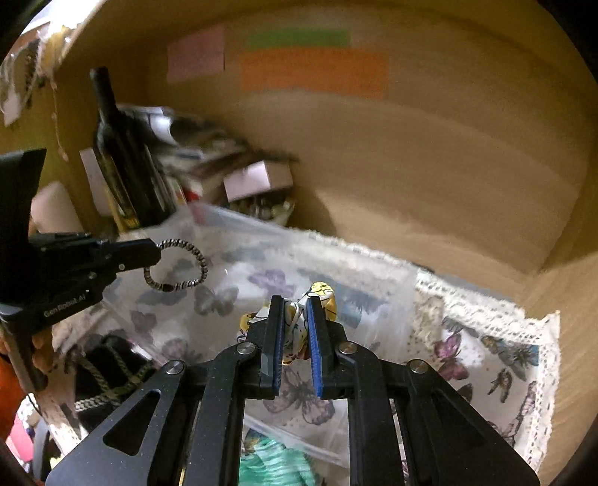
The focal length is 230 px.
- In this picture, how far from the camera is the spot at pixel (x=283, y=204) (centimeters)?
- Looking through the camera, the spot at pixel (x=283, y=204) is about 31.1 centimeters away.
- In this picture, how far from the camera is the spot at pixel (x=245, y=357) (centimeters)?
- Looking through the camera, the spot at pixel (x=245, y=357) is about 7.2 centimeters away.
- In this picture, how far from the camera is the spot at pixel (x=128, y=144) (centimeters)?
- Looking through the camera, the spot at pixel (x=128, y=144) is about 22.2 centimeters away.
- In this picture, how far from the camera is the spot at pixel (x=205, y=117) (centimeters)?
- Looking through the camera, the spot at pixel (x=205, y=117) is about 33.5 centimeters away.
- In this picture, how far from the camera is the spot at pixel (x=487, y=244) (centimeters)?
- Looking through the camera, the spot at pixel (x=487, y=244) is about 24.4 centimeters away.
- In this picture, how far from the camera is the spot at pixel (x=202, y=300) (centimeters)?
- Looking through the camera, the spot at pixel (x=202, y=300) is about 24.6 centimeters away.
